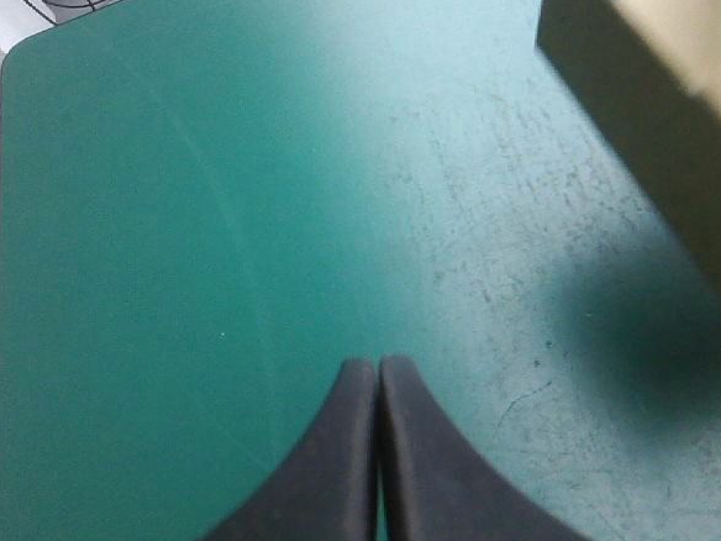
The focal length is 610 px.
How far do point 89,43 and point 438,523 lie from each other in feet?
2.034

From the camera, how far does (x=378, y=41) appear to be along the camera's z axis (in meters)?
0.488

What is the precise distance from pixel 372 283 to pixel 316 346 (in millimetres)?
55

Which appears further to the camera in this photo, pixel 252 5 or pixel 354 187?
pixel 252 5

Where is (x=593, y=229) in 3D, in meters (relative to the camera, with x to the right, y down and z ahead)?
(0.147, -0.026, 0.383)

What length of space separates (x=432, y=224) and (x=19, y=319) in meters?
0.321

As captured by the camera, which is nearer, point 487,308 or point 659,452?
point 659,452

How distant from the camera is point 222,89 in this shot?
1.675 feet

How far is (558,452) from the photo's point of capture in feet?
1.115

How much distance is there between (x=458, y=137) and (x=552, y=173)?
72mm

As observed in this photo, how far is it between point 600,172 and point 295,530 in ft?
1.248

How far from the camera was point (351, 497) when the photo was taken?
7.3cm

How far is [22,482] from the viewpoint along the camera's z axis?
16.59 inches

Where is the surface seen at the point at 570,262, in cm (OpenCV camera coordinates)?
(13.1, -0.5, 37.9)

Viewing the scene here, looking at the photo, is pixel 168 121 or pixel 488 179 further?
pixel 168 121

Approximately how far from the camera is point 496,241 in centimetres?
39.7

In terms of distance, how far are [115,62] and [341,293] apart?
1.075 feet

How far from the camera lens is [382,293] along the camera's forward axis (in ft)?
1.323

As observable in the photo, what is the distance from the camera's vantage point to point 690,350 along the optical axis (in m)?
0.343

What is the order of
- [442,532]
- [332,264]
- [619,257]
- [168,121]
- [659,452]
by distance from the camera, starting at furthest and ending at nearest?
[168,121]
[332,264]
[619,257]
[659,452]
[442,532]

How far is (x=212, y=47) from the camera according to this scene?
531 mm

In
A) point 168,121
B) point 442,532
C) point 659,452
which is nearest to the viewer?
point 442,532

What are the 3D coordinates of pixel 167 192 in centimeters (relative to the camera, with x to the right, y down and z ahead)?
(-15.3, -6.2, 48.4)
